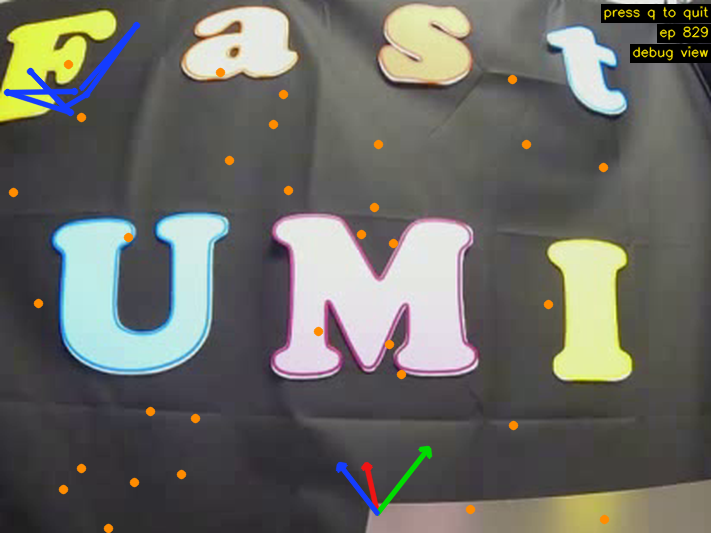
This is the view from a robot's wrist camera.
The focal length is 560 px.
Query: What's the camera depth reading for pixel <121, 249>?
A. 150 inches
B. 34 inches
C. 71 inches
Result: B
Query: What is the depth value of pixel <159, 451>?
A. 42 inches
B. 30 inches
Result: B
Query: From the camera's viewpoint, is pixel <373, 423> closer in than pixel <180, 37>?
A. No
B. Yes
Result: B
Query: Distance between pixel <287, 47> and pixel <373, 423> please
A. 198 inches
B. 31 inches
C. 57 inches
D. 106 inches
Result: B
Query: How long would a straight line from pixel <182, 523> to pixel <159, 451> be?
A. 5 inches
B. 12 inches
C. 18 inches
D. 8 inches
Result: A
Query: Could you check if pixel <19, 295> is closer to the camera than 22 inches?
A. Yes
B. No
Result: B
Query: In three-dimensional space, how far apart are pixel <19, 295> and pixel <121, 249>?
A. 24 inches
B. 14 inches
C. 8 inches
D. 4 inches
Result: C
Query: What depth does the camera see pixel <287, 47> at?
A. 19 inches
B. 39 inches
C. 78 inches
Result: B
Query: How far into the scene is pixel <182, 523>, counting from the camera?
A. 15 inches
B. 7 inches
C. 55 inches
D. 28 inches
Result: D
